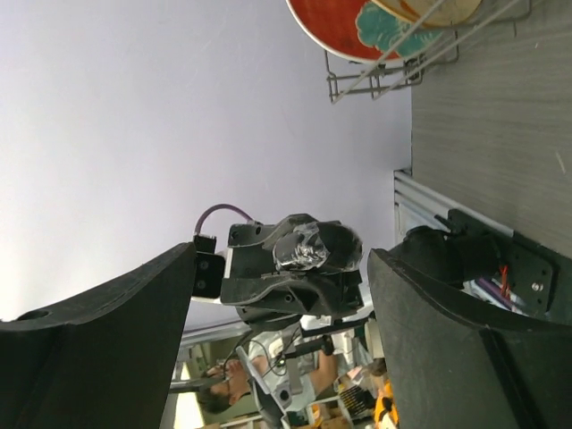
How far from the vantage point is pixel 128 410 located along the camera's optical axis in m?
0.089

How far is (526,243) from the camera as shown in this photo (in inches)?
16.70

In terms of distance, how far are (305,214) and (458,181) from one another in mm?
417

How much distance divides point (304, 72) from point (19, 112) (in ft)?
1.659

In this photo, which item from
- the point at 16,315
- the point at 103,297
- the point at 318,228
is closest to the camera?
the point at 103,297

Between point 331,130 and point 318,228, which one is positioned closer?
point 318,228

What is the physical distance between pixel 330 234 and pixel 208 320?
682 mm

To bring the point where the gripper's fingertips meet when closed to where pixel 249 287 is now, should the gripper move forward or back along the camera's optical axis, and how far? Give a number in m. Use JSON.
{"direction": "forward", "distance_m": 0.124}

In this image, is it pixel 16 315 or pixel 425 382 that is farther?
pixel 16 315

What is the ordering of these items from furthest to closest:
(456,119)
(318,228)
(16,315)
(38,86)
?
(16,315) > (38,86) > (456,119) > (318,228)

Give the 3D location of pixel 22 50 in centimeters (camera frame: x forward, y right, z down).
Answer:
(56.7, -43.3, -26.8)

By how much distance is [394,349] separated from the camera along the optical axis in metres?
0.115

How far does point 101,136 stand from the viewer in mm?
635

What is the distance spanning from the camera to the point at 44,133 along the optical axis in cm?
61.6

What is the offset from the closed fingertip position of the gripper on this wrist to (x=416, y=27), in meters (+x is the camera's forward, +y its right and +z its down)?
(0.133, 0.108, -0.170)

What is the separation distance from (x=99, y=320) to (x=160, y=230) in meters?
0.678

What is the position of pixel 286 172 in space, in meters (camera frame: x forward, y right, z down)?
(0.718, -0.002, -0.086)

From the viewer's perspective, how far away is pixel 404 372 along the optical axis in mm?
106

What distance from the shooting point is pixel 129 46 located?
59.2cm

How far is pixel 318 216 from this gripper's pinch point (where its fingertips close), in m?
0.620

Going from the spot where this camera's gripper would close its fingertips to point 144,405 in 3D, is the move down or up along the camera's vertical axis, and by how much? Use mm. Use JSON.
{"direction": "down", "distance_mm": 36}

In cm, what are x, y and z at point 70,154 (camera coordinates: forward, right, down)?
(63.6, -39.8, -11.0)

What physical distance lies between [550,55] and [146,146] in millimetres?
612

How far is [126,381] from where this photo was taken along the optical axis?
87mm

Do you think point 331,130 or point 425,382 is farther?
point 331,130

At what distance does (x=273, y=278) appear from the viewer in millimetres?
236

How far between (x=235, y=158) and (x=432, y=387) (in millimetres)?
639
